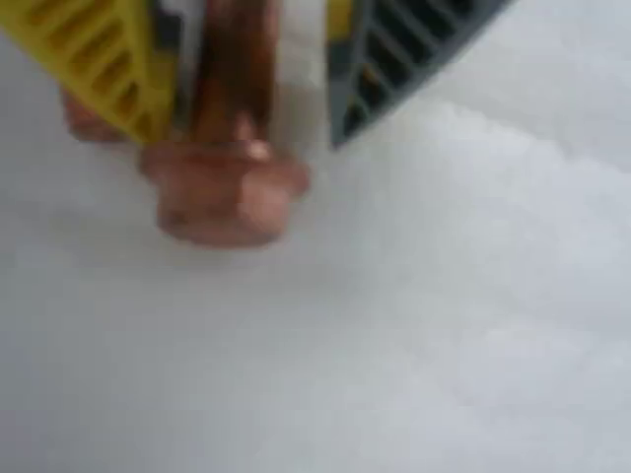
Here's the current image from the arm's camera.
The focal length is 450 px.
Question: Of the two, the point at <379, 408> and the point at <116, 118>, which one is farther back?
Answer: the point at <379, 408>

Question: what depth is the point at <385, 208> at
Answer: about 120 mm

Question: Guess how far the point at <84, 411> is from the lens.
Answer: about 125 mm

